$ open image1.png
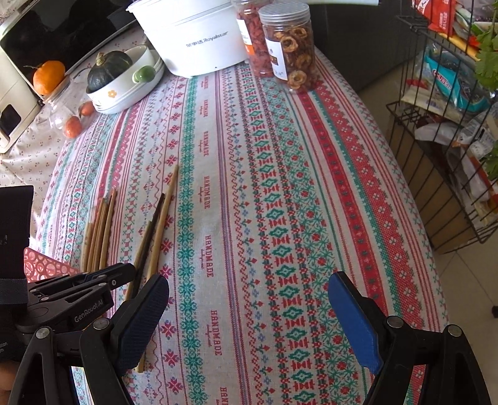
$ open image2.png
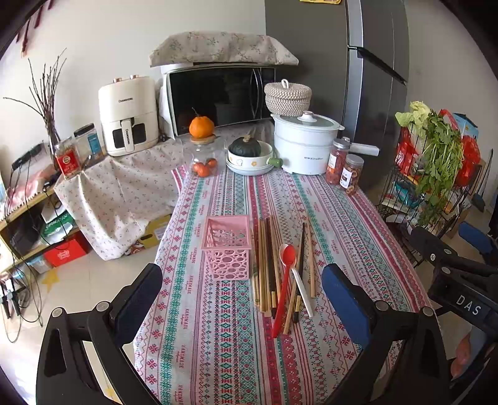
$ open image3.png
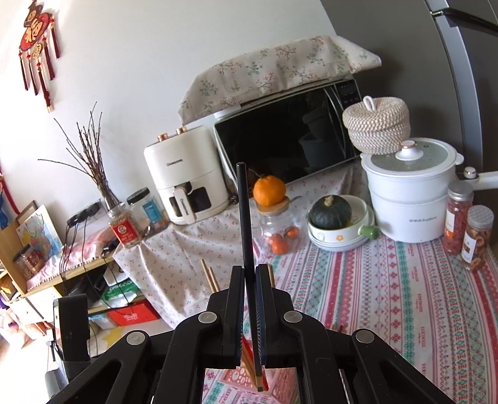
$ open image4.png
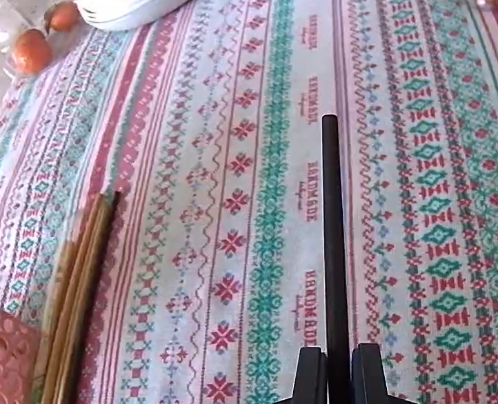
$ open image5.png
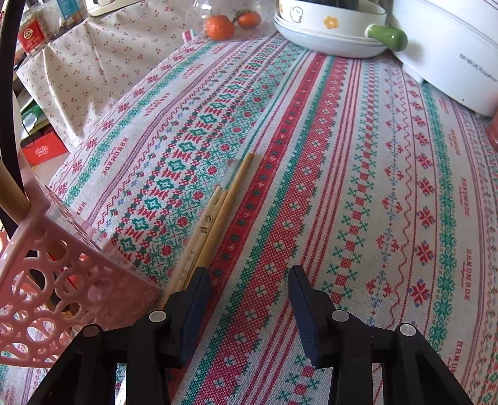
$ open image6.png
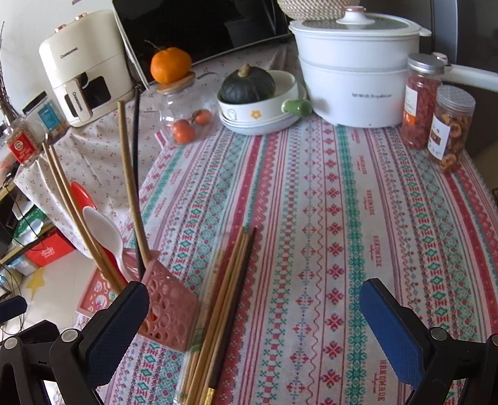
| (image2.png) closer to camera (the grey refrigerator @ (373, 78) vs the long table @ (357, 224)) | the long table |
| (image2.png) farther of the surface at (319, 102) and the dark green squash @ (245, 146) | the surface at (319, 102) |
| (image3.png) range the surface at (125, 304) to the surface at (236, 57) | 980 millimetres |
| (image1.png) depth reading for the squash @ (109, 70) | 310 millimetres |
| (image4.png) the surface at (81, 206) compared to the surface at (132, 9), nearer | the surface at (81, 206) |
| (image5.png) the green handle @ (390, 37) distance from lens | 166 millimetres |
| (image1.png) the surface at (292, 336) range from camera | 163 millimetres |
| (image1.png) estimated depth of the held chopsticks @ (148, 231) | 241 millimetres |
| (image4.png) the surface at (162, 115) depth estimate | 394 millimetres |
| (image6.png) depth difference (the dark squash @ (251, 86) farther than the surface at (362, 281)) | 168 millimetres |
